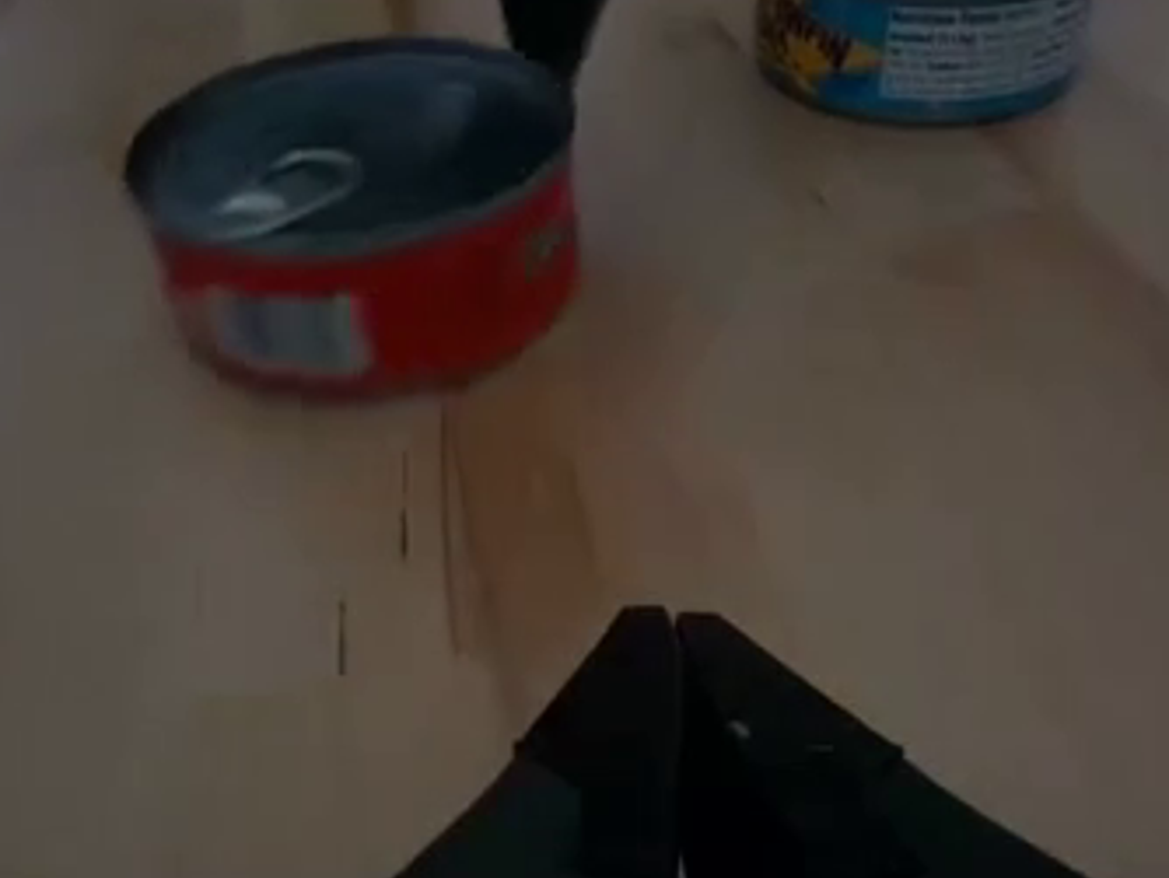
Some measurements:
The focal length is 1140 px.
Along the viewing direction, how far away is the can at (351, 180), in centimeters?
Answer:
Roughly 20.3 centimeters.
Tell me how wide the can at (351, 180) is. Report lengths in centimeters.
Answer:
Probably around 7.4 centimeters.
